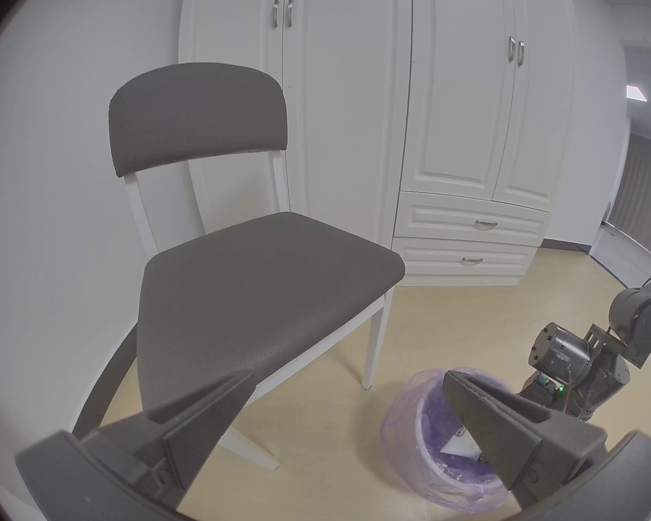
the surface at (291, 216) camera distance - 0.489 m
the surface at (195, 302) vs the surface at (437, 126) farther - the surface at (437, 126)
the surface at (488, 284) camera range - 0.887 m
farther object (the surface at (267, 274) | the surface at (289, 157)) - the surface at (289, 157)
lens-to-surface at (201, 206) distance - 0.784 m
3D dist the surface at (195, 302) to the surface at (289, 157) - 0.593 m
